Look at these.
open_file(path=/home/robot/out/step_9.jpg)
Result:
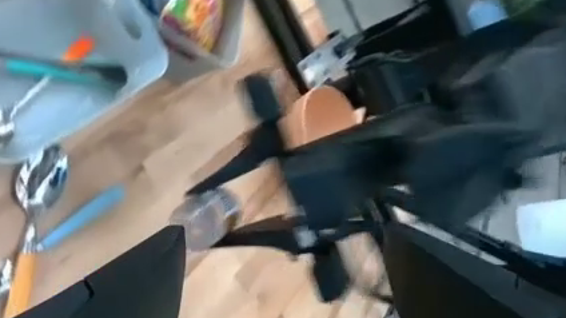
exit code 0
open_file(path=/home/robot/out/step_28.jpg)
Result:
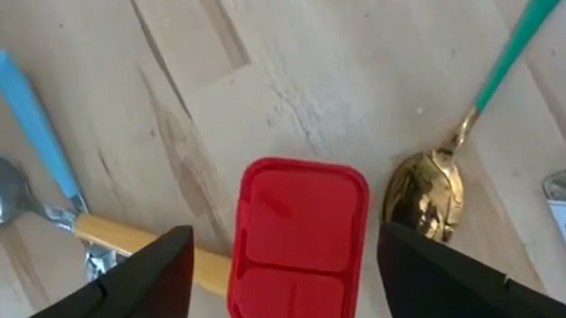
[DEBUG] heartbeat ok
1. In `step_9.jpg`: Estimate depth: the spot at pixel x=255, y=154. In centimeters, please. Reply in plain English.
Measured from the camera, the spot at pixel x=255, y=154 is 32.6 centimeters away.
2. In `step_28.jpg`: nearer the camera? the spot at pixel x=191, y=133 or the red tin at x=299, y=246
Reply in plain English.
From the camera's viewpoint, the closer of the spot at pixel x=191, y=133 and the red tin at x=299, y=246 is the red tin at x=299, y=246.
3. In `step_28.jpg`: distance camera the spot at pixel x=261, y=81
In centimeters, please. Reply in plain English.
The photo places the spot at pixel x=261, y=81 at a depth of 23.9 centimeters.
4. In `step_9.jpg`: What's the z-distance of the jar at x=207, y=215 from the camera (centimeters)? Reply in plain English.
The distance from the camera to the jar at x=207, y=215 is 33.3 centimeters.
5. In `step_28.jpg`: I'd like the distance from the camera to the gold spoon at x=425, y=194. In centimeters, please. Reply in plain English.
The gold spoon at x=425, y=194 lies at roughly 21.9 centimeters from the camera.
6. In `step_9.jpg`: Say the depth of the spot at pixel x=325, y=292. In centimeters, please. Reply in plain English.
The estimated depth of the spot at pixel x=325, y=292 from the camera is 33.1 centimeters.
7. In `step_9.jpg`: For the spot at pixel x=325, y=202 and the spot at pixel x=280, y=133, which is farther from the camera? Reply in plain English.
From the camera's viewpoint, the farther of the spot at pixel x=325, y=202 and the spot at pixel x=280, y=133 is the spot at pixel x=280, y=133.
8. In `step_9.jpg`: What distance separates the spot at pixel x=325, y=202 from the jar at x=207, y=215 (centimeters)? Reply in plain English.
distance from the spot at pixel x=325, y=202 to the jar at x=207, y=215 is roughly 10.0 centimeters
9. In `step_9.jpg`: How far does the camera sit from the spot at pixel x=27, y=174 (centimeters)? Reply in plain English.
The distance between the lens and the spot at pixel x=27, y=174 is 34.9 centimeters.
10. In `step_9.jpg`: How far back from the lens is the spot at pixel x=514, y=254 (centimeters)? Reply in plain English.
Seen from the camera, the spot at pixel x=514, y=254 lies at a depth of 67.2 centimeters.
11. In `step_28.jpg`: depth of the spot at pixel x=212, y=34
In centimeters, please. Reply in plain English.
The spot at pixel x=212, y=34 has a depth from the camera of 23.8 centimeters.
